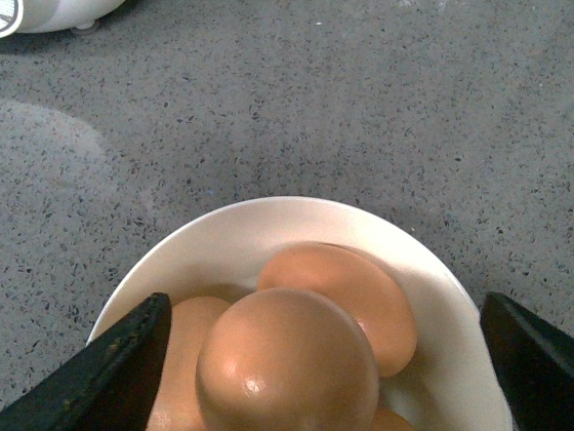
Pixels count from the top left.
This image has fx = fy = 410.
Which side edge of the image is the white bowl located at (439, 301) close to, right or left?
right
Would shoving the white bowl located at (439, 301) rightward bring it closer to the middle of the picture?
no
